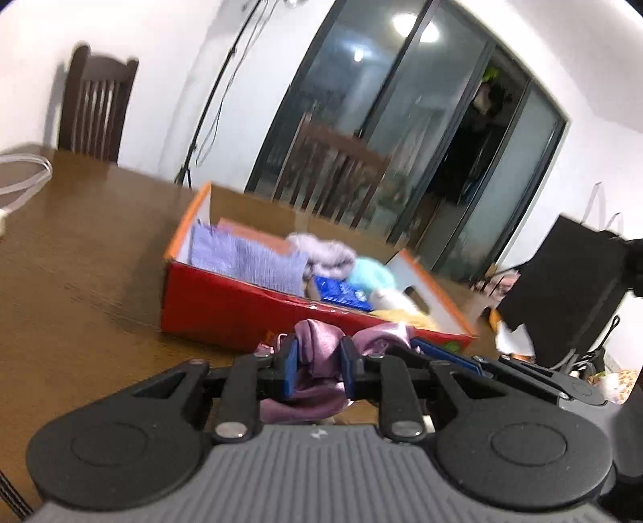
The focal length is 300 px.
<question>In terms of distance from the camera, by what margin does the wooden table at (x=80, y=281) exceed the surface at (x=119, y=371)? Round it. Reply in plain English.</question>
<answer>With the surface at (x=119, y=371) set to zero depth, the wooden table at (x=80, y=281) sits at 4 centimeters.</answer>
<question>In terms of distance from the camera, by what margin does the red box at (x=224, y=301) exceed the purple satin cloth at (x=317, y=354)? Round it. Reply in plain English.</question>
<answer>With the purple satin cloth at (x=317, y=354) set to zero depth, the red box at (x=224, y=301) sits at 7 centimeters.</answer>
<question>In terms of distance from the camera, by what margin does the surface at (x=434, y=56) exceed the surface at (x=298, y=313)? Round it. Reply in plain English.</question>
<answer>With the surface at (x=298, y=313) set to zero depth, the surface at (x=434, y=56) sits at 140 centimeters.</answer>
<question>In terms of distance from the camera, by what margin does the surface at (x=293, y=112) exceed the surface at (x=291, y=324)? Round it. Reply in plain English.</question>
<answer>With the surface at (x=291, y=324) set to zero depth, the surface at (x=293, y=112) sits at 150 centimeters.</answer>
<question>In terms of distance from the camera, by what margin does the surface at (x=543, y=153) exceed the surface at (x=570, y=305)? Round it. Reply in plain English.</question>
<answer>With the surface at (x=570, y=305) set to zero depth, the surface at (x=543, y=153) sits at 164 centimeters.</answer>
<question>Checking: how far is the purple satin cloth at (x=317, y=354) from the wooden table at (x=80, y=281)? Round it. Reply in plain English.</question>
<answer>The direct distance between the purple satin cloth at (x=317, y=354) and the wooden table at (x=80, y=281) works out to 23 centimeters.</answer>
